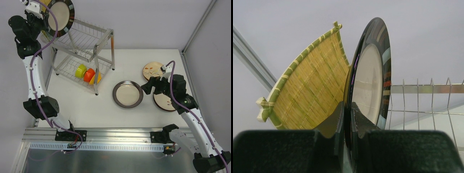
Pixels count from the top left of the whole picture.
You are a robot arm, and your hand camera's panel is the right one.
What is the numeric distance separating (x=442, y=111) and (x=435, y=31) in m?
0.41

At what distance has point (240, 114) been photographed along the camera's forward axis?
0.46 meters

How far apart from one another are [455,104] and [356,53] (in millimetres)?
724

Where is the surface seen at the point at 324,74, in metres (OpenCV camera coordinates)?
(-0.044, -0.025, 0.248)

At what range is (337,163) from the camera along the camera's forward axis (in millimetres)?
67

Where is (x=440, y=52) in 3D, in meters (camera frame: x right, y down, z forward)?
(0.307, -0.123, 0.470)

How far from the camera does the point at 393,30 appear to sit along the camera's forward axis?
40.3cm

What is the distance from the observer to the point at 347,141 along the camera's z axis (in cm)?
11.8

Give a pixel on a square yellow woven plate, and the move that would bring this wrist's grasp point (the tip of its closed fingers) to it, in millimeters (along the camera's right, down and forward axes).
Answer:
(310, 84), offset (-57, -23, 66)

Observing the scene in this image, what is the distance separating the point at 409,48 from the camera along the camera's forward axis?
444mm

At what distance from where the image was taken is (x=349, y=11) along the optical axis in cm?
35.6

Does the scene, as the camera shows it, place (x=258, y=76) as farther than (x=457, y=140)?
No

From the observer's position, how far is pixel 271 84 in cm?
42.0

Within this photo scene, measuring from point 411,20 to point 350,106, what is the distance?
382 mm

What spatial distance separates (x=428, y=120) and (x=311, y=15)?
2.070ft

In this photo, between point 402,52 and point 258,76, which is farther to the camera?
point 402,52

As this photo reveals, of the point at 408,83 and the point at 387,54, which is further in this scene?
the point at 408,83

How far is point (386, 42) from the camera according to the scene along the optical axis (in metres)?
0.25
